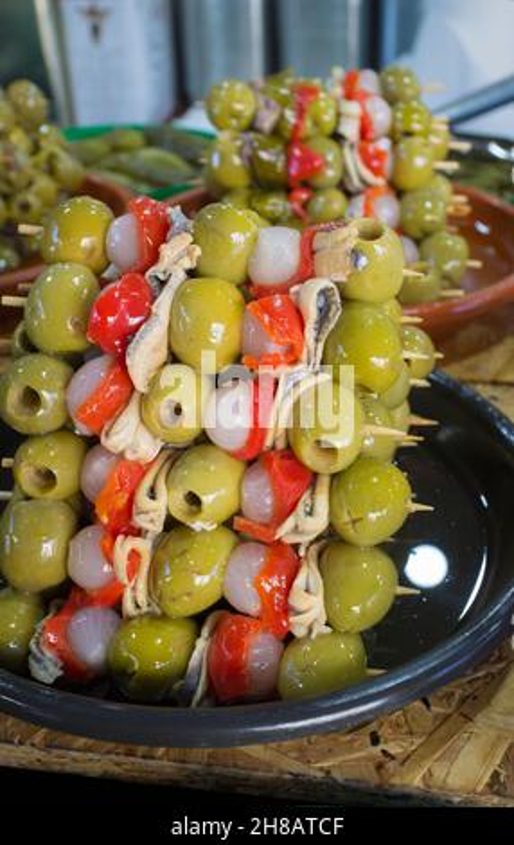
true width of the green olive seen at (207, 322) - 2 centimetres
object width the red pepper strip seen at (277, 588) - 1 centimetre
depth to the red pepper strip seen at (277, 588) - 41 centimetres
